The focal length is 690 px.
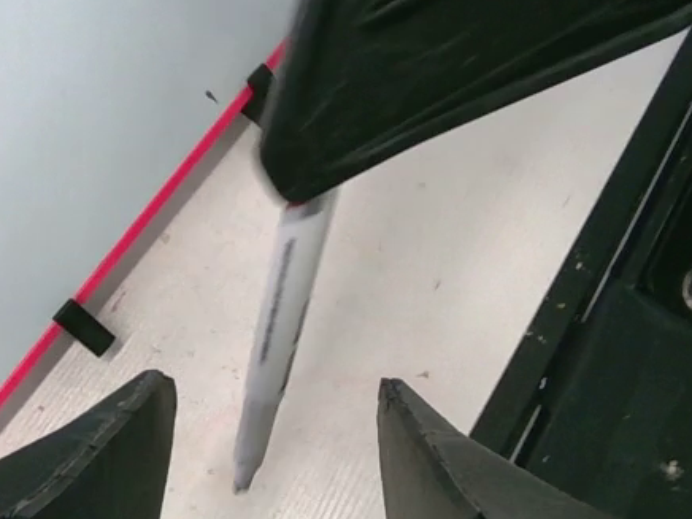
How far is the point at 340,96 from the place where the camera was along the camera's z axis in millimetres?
125

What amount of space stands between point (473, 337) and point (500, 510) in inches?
12.30

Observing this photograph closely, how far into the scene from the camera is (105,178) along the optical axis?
14.05 inches

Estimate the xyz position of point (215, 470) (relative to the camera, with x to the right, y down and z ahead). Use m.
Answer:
(-0.066, 0.107, 0.336)

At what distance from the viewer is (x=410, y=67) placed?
12.4cm

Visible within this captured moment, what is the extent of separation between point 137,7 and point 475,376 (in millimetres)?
277

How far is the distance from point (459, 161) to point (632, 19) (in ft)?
0.958

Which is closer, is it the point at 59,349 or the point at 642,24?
the point at 642,24

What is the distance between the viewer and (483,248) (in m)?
0.399

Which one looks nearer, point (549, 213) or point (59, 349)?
point (59, 349)

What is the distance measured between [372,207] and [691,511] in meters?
0.247

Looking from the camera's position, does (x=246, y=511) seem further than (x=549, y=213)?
No

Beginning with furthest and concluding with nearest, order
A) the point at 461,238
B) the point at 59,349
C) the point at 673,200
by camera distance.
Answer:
the point at 673,200, the point at 461,238, the point at 59,349

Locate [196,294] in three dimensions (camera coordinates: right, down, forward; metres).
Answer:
(-0.079, 0.018, 0.355)

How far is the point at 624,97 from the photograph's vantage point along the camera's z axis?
0.445 m

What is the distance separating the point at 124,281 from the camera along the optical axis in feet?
1.140

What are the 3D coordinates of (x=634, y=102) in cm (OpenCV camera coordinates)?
(17.7, -9.6, 44.5)

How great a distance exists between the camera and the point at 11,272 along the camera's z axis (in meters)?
0.335

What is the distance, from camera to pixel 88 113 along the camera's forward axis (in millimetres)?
363

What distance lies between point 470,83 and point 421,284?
0.264 meters

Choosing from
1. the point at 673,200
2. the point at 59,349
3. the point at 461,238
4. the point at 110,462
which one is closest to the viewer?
the point at 110,462

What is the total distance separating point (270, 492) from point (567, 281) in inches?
8.22

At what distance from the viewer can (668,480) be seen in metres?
0.388
